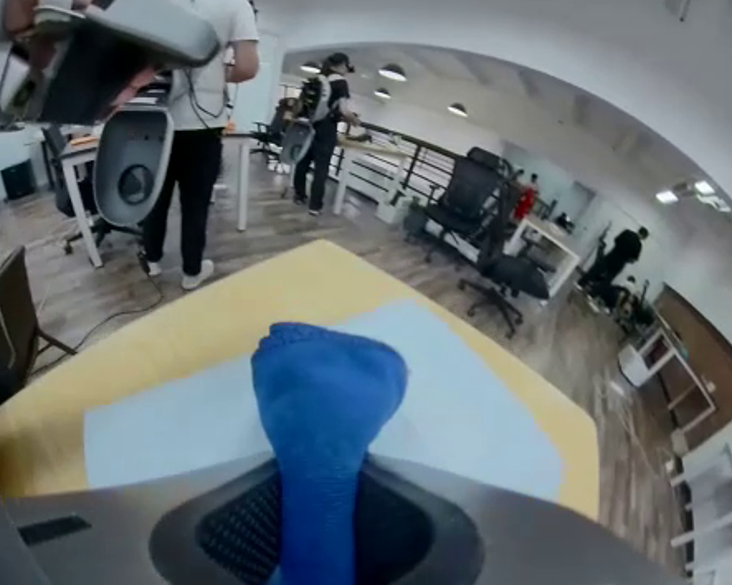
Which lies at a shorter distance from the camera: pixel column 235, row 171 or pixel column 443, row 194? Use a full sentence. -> Of pixel column 235, row 171 and pixel column 443, row 194, the camera is closer to pixel column 443, row 194.
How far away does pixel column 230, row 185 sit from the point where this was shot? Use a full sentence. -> Pixel column 230, row 185 is at a depth of 2.72 metres.
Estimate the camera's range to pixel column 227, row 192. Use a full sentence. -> The camera is separated from pixel column 227, row 192 by 2.55 metres.
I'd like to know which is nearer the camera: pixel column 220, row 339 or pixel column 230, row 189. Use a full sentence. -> Of pixel column 220, row 339 and pixel column 230, row 189, the one in front from the camera's view is pixel column 220, row 339.
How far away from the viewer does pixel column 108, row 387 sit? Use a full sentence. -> Pixel column 108, row 387 appears at a camera distance of 0.15 metres.
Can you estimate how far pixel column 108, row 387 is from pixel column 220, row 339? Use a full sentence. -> The real-world distance between pixel column 220, row 339 and pixel column 108, row 387 is approximately 0.13 metres.
